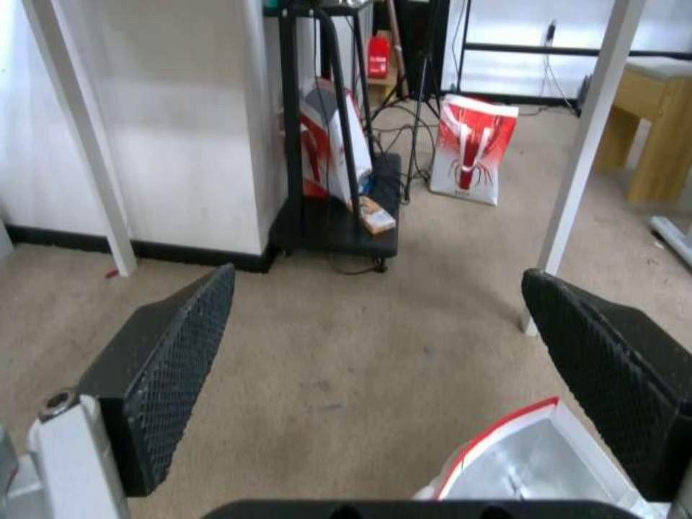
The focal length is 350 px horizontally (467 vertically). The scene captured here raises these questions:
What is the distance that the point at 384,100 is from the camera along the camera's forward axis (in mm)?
2425

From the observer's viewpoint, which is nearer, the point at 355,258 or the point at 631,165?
the point at 355,258

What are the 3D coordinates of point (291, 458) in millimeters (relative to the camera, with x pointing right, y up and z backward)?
(-112, -291, -687)

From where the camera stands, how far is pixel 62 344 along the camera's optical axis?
883mm

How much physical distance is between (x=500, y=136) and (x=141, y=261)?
1.339 metres

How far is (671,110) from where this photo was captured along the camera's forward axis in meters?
1.417

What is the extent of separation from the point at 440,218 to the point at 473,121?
1.042 feet

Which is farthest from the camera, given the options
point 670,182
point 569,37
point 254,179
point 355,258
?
point 569,37

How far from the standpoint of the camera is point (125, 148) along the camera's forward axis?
39.07 inches

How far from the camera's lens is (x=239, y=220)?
1.046 meters

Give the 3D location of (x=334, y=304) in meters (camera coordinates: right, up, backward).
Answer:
(-0.041, -0.093, -1.012)

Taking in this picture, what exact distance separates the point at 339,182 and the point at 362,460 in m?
0.676

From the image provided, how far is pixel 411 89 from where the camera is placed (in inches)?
105.40

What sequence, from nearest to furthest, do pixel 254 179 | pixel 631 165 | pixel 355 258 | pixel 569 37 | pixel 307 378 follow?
pixel 307 378 → pixel 254 179 → pixel 355 258 → pixel 631 165 → pixel 569 37

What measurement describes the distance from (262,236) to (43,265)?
71.2 centimetres

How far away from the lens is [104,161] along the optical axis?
99.3 cm

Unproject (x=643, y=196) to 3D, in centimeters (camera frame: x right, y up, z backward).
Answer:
(132.5, 22.1, -156.0)

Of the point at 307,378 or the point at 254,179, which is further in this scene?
the point at 254,179

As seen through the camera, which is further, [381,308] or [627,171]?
[627,171]

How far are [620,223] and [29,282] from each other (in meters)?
2.098

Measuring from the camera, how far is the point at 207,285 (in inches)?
3.80

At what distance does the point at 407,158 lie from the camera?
175.5 cm

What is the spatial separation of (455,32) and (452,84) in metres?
0.272
